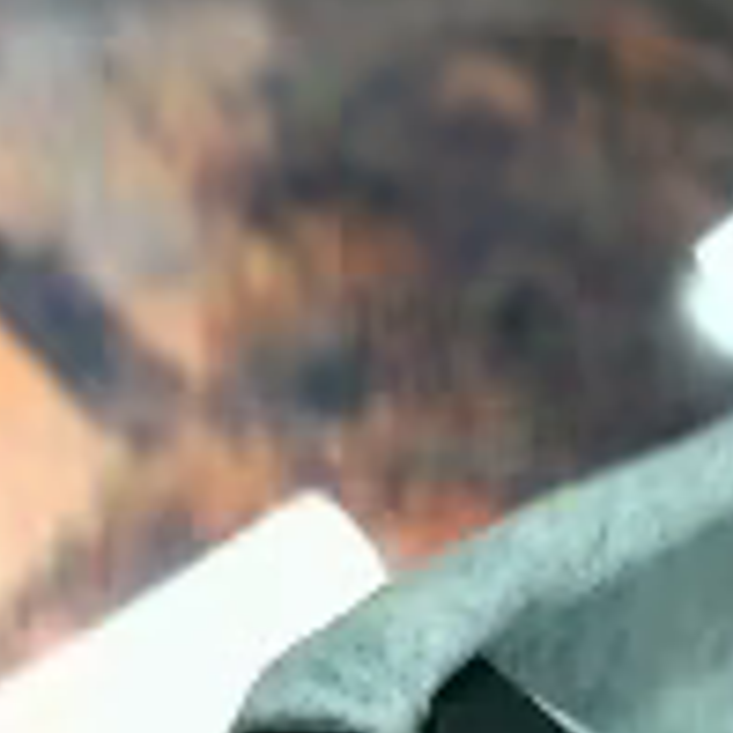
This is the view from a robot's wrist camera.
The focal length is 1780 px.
[request] Find the distance between the surface at (122, 122) and the camera. I need it in mm.
[reply] 868 millimeters
[request] What depth does the camera see the surface at (262, 433) at in mm?
[reply] 775 millimeters
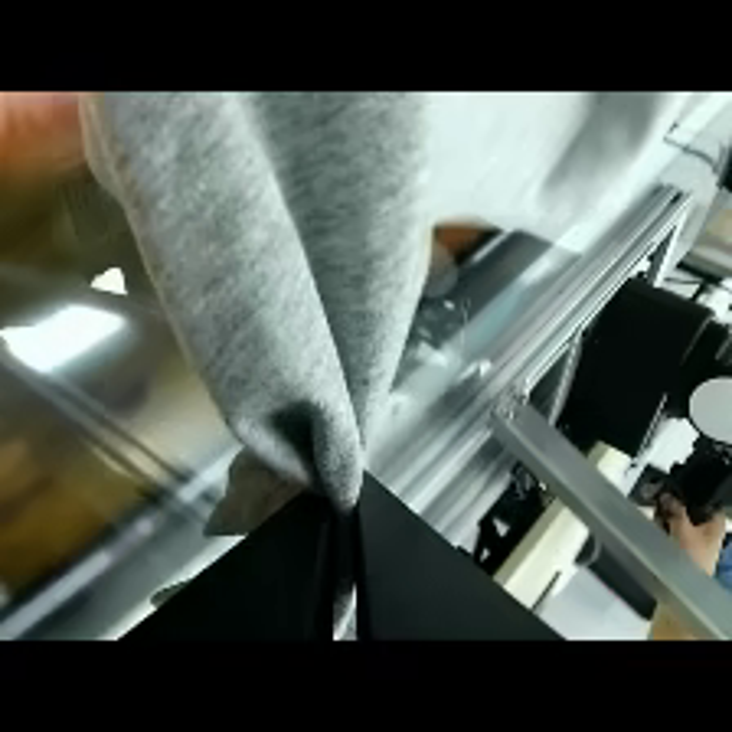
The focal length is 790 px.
[request] Find the distance between the surface at (426, 348) and the camera. I need it in mm.
[reply] 424 millimeters
[request] What depth does the camera see the surface at (197, 406) at in mm?
[reply] 284 millimeters
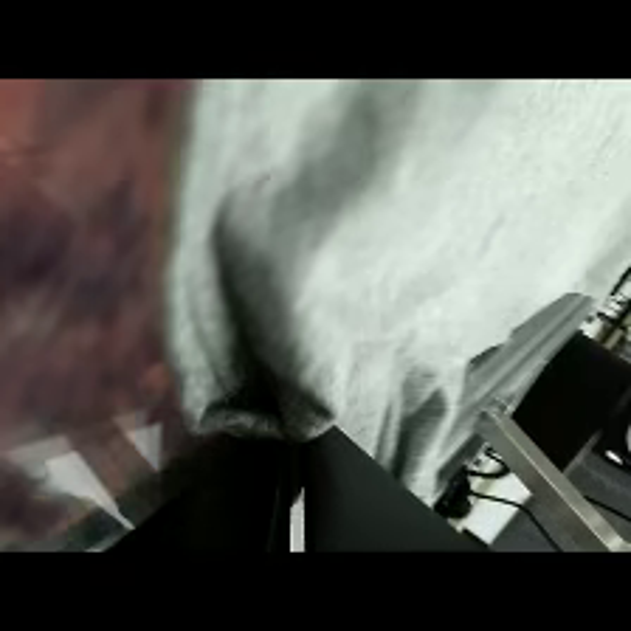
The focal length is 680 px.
[request] Find the distance between the surface at (601, 415) and the camera. I need it in mm.
[reply] 592 millimeters
[request] What depth does the camera see the surface at (547, 471) at in mm?
[reply] 459 millimeters
